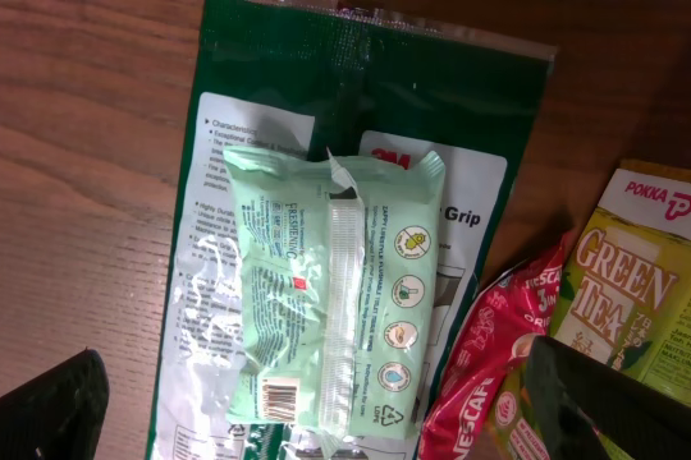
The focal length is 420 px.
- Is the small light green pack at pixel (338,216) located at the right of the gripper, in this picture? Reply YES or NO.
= YES
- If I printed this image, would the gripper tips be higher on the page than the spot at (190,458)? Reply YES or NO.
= YES
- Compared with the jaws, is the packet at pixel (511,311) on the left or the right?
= right
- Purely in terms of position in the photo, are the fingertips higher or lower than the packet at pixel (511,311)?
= lower
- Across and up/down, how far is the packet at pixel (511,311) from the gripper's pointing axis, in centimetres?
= right: 8.4, then down: 3.1
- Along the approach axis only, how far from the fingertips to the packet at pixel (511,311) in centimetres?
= 7.0
